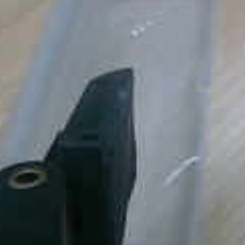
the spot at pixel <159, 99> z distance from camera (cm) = 23.2
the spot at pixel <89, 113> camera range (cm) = 8.8
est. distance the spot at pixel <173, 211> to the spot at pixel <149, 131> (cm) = 4.5
